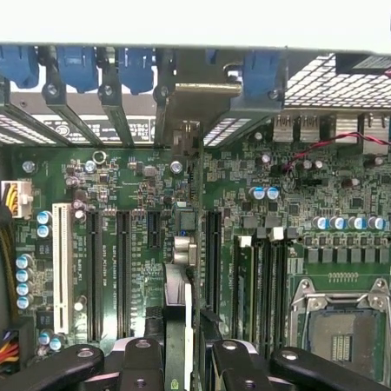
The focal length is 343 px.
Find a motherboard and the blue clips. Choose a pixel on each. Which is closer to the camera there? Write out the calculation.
Motherboard: pixel (321, 226), depth: about 23.9 cm
Blue clips: pixel (82, 65), depth: about 11.0 cm
Comparison: 11.0 < 23.9
Closer: blue clips
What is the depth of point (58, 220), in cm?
22.3
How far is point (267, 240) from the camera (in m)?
0.235
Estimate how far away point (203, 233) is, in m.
0.236
